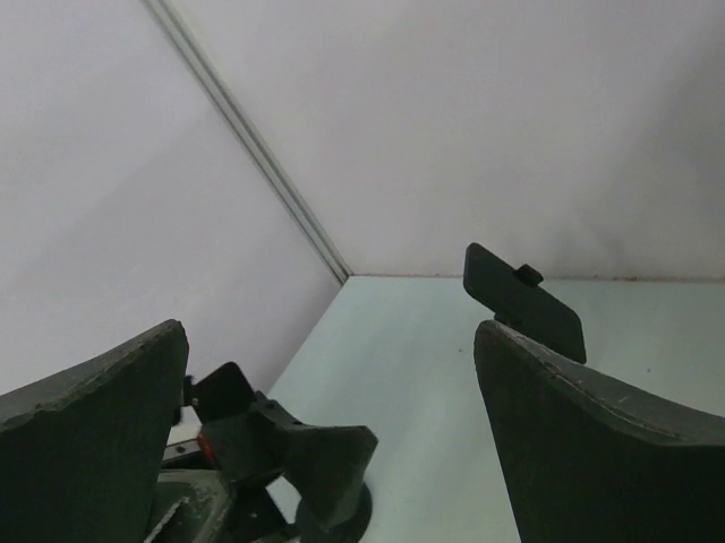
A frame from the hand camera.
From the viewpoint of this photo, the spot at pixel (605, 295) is twenty-eight inches away.
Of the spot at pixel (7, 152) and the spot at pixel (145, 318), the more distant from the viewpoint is the spot at pixel (145, 318).
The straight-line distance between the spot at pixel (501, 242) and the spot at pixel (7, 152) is twenty-nine inches.
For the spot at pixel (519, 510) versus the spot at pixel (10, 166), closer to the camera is the spot at pixel (519, 510).
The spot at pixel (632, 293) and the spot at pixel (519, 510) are twenty-six inches apart.
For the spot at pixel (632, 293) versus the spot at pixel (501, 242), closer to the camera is the spot at pixel (632, 293).
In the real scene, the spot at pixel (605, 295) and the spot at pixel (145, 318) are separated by twenty-eight inches, point to point.
